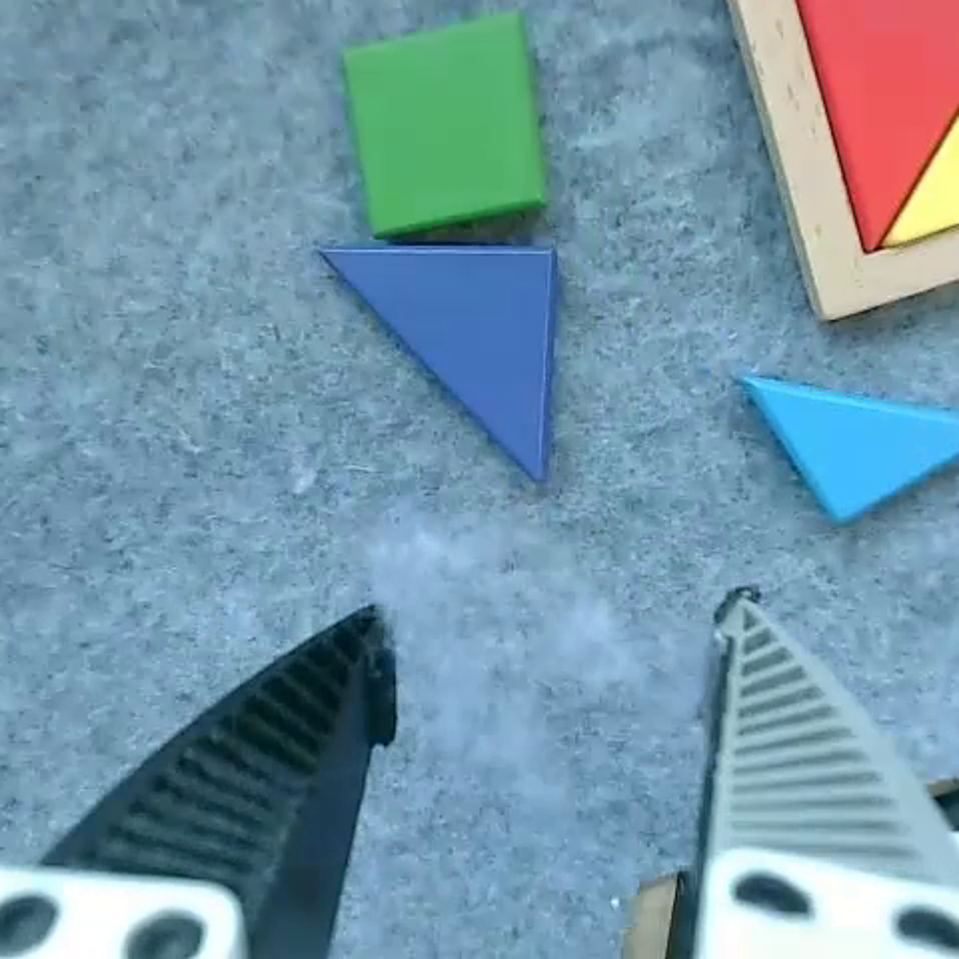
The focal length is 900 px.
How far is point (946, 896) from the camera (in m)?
0.07
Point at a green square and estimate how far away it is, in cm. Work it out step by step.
Pixel: (440, 98)
Edges: (357, 140), (534, 108)
Size in pixels = sqrt((534 - 357)^2 + (140 - 108)^2) = 180 px
True size: about 3.3 cm
Depth = focal length * true size / size in pixels = 900 * 3.3 / 180 = 16.5 cm
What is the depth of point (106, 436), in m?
0.20
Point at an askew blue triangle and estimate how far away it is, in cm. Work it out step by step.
Pixel: (858, 448)
Edges: (852, 518), (873, 400)
Size in pixels = sqrt((873 - 852)^2 + (518 - 400)^2) = 120 px
True size: about 2.2 cm
Depth = focal length * true size / size in pixels = 900 * 2.2 / 120 = 16.5 cm
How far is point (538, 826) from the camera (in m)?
0.20
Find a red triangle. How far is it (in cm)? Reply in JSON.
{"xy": [898, 60], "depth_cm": 15.1}
